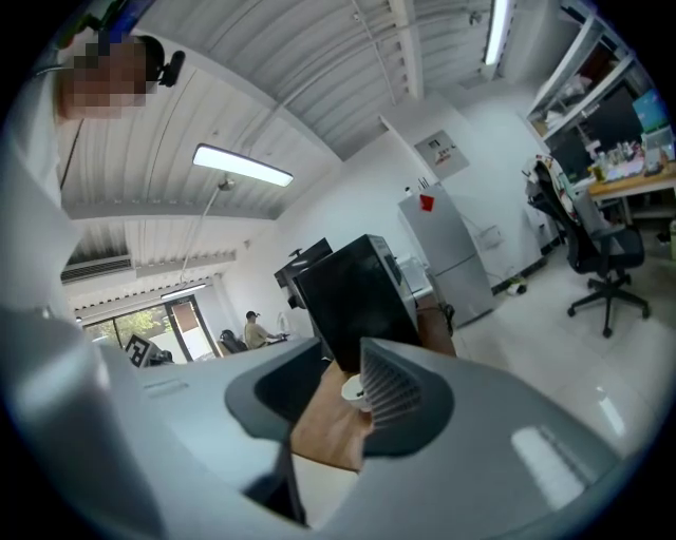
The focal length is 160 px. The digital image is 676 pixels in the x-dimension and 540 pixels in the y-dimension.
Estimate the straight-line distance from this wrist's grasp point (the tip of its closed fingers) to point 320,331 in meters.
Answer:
0.58

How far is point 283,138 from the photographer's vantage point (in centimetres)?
158.0

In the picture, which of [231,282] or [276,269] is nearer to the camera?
[276,269]

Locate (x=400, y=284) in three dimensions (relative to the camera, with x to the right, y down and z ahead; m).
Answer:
(0.246, 0.080, 0.619)

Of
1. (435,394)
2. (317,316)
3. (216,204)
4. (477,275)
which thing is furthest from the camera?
(216,204)

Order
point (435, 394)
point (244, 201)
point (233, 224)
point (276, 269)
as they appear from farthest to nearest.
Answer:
point (276, 269)
point (233, 224)
point (244, 201)
point (435, 394)

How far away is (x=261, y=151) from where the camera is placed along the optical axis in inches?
63.29

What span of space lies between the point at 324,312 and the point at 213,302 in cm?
501.3

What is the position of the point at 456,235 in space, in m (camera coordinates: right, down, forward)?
(1.158, -0.288, 1.362)

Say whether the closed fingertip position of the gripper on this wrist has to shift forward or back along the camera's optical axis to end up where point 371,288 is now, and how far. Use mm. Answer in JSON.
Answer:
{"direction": "forward", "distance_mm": 418}

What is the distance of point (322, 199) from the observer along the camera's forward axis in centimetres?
249.0

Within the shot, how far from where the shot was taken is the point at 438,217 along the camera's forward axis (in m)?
1.39

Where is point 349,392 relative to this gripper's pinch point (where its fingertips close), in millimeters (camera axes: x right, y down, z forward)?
(32, 323, 283)

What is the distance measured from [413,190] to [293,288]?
2.37 m

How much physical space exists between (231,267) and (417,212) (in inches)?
179.35

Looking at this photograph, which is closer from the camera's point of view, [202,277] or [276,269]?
[276,269]

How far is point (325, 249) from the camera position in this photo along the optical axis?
2.19 metres

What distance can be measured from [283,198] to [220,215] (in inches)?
47.06

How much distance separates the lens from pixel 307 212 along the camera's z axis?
2.64 m

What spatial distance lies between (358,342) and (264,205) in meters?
2.99

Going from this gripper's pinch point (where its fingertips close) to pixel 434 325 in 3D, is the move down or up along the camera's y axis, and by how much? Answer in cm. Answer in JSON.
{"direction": "down", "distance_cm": 22.1}

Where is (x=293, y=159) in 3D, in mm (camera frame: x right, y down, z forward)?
(-679, -1509, 1990)

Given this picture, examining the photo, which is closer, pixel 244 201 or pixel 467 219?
pixel 467 219

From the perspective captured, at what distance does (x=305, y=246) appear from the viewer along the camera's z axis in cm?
273.2

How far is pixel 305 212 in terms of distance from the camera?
8.727ft

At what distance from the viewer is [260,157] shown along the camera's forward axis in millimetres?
1696

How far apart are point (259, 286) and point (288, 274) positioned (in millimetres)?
1335
